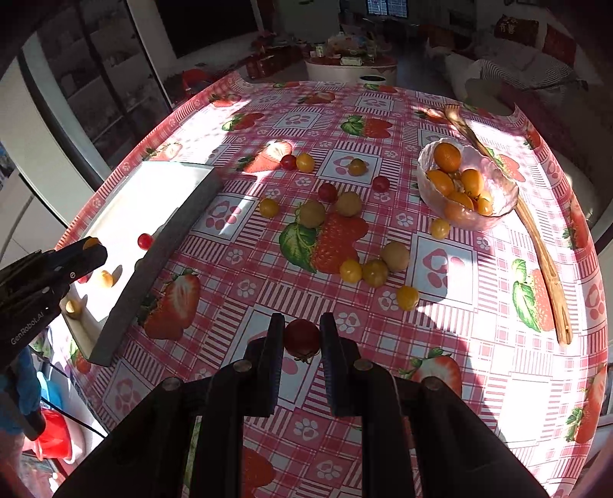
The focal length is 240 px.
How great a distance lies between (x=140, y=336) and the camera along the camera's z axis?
0.668ft

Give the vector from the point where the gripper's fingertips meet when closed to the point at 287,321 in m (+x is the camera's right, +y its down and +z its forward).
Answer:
(-0.012, 0.014, 0.065)

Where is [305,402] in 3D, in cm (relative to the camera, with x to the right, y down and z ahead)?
(0.4, 10.8, 15.8)

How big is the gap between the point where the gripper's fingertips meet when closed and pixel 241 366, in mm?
60

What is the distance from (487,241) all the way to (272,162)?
11.68 inches

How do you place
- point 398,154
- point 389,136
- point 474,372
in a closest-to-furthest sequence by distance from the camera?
point 474,372 < point 398,154 < point 389,136

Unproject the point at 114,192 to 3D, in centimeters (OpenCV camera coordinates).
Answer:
(-32.8, -12.2, 30.8)

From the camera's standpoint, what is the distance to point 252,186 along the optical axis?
0.953ft

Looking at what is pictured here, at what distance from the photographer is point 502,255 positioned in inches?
7.36

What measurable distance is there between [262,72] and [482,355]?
11.076 ft

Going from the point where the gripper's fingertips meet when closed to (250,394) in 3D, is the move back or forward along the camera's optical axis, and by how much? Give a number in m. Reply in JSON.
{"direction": "back", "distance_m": 0.064}

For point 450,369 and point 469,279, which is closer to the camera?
point 450,369

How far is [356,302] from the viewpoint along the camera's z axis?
19.4 centimetres

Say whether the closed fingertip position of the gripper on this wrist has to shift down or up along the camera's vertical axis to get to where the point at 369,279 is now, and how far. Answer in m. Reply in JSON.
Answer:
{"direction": "up", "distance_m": 0.021}

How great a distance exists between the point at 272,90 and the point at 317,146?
342mm

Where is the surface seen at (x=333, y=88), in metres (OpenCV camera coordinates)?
(0.080, -0.419, 0.453)

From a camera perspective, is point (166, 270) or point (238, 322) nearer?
point (238, 322)

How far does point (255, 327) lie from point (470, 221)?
0.222 m

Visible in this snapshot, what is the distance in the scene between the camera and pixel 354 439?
0.137m

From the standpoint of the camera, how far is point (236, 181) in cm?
30.3

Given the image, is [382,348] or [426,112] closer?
[382,348]

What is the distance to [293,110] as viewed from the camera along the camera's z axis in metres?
0.404

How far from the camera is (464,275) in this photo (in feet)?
0.613

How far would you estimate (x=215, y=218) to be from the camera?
0.270m

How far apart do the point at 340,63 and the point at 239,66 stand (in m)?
1.767

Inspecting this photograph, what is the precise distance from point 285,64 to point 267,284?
12.087ft

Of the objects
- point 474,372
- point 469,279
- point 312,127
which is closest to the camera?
point 474,372
